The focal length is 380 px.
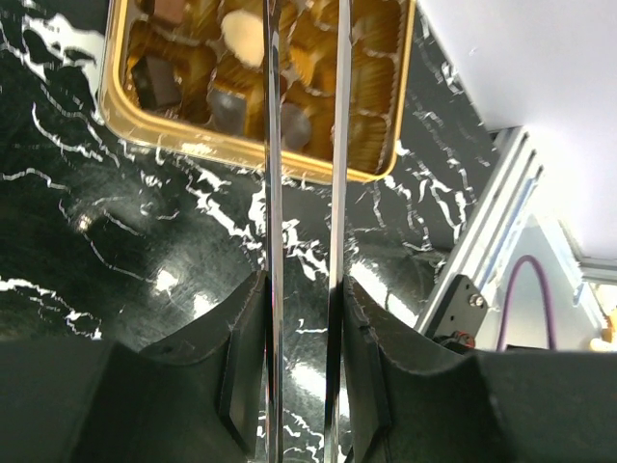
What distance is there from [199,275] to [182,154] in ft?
0.26

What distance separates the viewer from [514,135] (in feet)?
1.56

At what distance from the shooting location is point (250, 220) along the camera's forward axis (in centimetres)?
26.8

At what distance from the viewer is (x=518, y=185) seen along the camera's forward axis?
475 mm

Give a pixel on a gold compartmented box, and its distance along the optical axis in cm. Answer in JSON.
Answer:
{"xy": [125, 106], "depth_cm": 16.9}

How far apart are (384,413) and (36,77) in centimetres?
23.1

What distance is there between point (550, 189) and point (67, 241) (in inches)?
22.55

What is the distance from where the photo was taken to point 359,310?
0.10 meters

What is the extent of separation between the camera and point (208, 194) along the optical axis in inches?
9.85

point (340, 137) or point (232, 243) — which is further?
point (232, 243)

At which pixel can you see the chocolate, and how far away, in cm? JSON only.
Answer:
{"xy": [241, 34], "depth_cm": 22.5}

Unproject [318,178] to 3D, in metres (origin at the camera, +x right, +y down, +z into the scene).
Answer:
(0.007, -0.042, 0.282)

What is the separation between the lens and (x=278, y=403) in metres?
0.12

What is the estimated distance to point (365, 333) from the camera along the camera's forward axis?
90 mm

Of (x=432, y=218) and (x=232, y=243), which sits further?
(x=432, y=218)

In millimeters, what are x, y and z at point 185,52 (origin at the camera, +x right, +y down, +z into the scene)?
(-68, -100, 205)

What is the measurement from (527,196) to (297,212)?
1.158 feet

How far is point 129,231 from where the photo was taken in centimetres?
22.4

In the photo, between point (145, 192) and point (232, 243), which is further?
point (232, 243)
